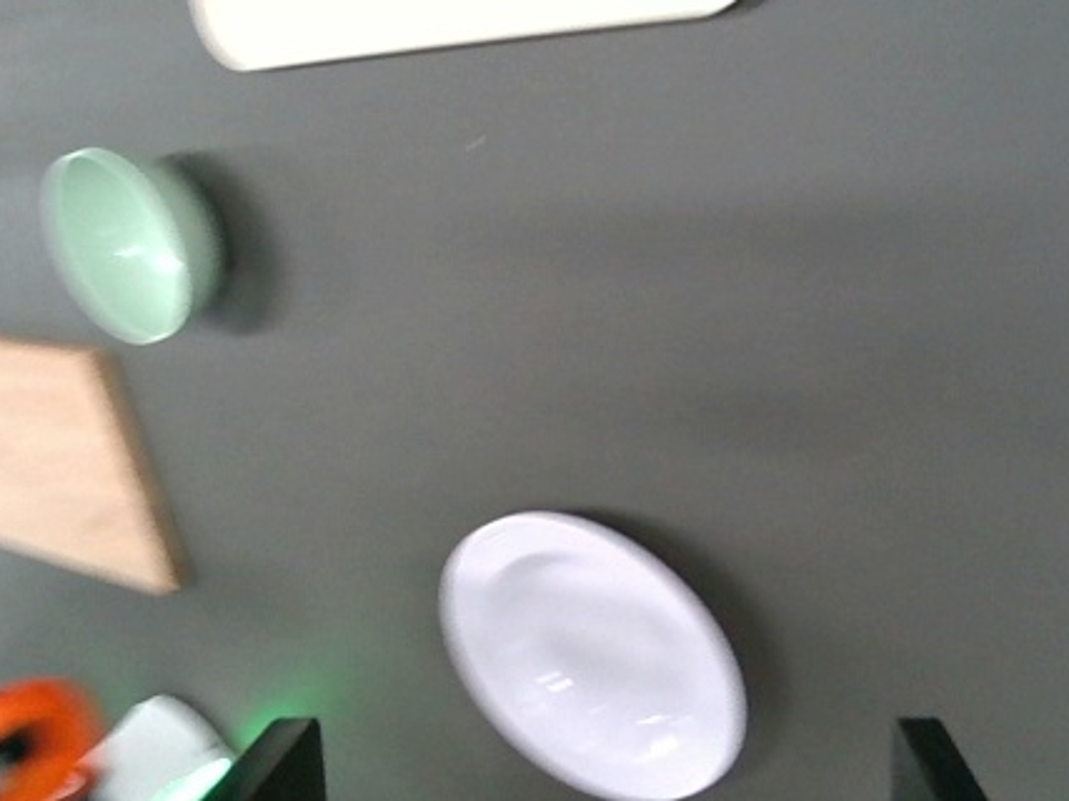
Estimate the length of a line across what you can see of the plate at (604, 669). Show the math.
True size ~ 22.1 cm
Opposite edges: (470, 536), (714, 780)
Apparent size = sqrt((714 - 470)**2 + (780 - 536)**2) = 345 px
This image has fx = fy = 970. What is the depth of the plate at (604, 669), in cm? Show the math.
Distance from the camera = focal length * true size / apparent size = 970 * 22.1 / 345 = 62.1 cm
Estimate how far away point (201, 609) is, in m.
0.916
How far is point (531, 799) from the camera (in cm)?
77.9
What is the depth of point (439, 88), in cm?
54.4
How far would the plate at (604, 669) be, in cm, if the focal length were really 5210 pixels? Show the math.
Distance from the camera = focal length * true size / apparent size = 5210 * 22.1 / 345 = 333.7 cm
